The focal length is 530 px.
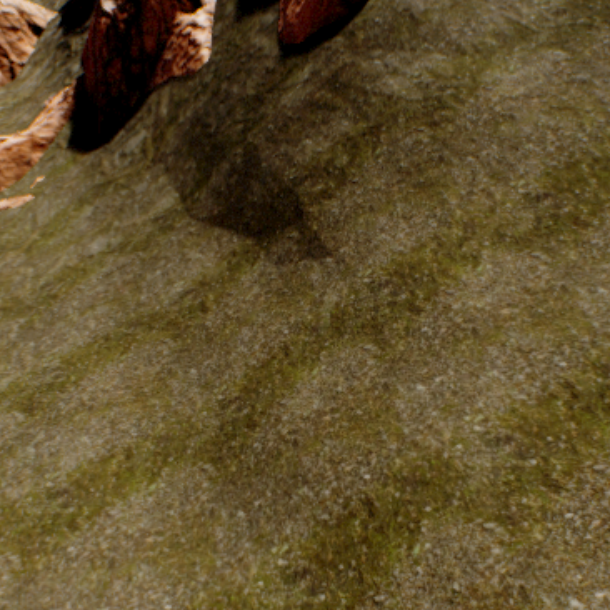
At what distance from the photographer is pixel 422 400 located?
703cm

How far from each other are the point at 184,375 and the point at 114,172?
28.4ft

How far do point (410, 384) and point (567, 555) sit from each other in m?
2.94

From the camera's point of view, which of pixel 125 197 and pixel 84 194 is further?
pixel 84 194

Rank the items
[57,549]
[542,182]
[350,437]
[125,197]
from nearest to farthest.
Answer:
[350,437] < [57,549] < [542,182] < [125,197]

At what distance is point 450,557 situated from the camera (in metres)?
5.52

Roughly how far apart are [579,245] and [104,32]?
16.0 m

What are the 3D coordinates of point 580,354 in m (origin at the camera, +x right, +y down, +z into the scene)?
(3.70, 0.67, 6.81)

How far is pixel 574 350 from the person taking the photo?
6.87 m

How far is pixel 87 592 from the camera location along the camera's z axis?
698cm

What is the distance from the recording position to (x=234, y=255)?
11.1 m

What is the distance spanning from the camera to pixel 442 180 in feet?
31.2

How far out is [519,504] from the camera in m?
5.73

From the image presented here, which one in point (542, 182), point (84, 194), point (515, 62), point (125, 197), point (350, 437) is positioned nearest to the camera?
point (350, 437)

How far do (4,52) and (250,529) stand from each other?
29.0 m

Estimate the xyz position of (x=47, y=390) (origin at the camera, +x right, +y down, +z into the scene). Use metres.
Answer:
(-4.81, 1.70, 10.43)

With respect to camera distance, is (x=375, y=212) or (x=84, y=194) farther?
(x=84, y=194)

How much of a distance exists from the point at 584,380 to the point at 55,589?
7.63 metres

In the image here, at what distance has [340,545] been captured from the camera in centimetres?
618

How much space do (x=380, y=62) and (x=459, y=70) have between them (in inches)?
66.6

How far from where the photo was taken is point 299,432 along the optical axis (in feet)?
24.4

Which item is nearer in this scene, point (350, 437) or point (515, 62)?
point (350, 437)

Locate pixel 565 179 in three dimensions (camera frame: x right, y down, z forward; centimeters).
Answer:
(434, -203, 886)
